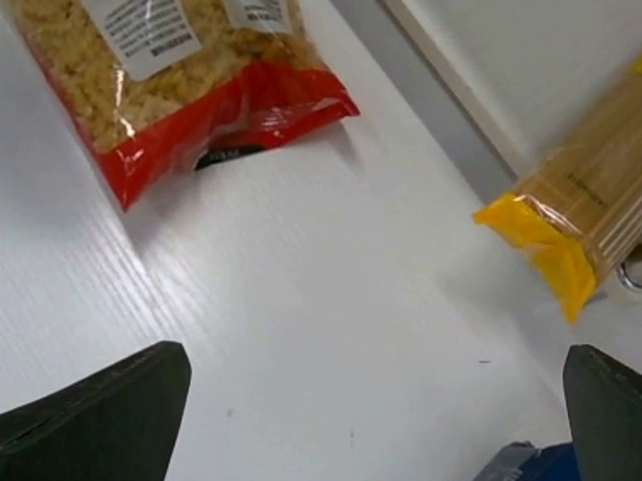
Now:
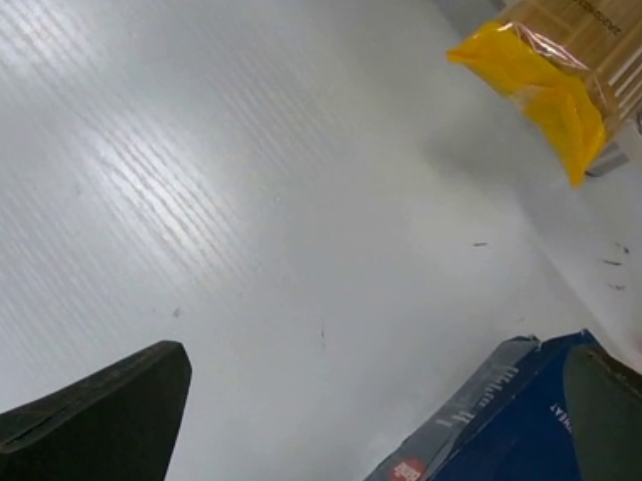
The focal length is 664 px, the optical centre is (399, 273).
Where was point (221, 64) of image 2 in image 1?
[278, 204]
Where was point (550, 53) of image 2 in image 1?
[553, 220]
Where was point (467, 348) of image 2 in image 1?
[472, 451]
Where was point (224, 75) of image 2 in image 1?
[280, 212]
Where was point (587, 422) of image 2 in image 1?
on the gripper
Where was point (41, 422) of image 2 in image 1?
on the gripper
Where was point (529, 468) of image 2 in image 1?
out of view
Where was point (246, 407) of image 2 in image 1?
out of view
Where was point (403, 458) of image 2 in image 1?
out of view
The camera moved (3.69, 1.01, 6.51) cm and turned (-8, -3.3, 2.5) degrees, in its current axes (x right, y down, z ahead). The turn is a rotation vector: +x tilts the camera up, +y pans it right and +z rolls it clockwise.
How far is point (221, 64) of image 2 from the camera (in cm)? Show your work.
Match in image 1: (278, 204)
Lens distortion: small
With the camera's turn undone = (278, 204) rotated by (8, 3.3, -2.5) degrees = (310, 114)
Disparity in x = 310 − 221 = 89 px
Pixels from centre = 310 − 399 = -89 px
Depth = (focal length × move right − pixels from centre × move ahead) ÷ disparity = (664 × 3.69 − (-89) × 6.51) ÷ 89 = (2450.16 − (-579.39)) ÷ 89 = 3029.55 ÷ 89 = 34.0 cm
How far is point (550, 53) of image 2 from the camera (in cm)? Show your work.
Match in image 1: (553, 220)
Lens distortion: small
With the camera's turn undone = (553, 220) rotated by (8, 3.3, -2.5) degrees = (593, 116)
Disparity in y = 116 − 53 = 63 px
Pixels from centre = 116 − 273 = -157 px
Depth = (focal length × move down − pixels from centre × move ahead) ÷ disparity = (664 × 1.01 − (-157) × 6.51) ÷ 63 = (670.64 − (-1022.07)) ÷ 63 = 1692.71 ÷ 63 = 26.9 cm
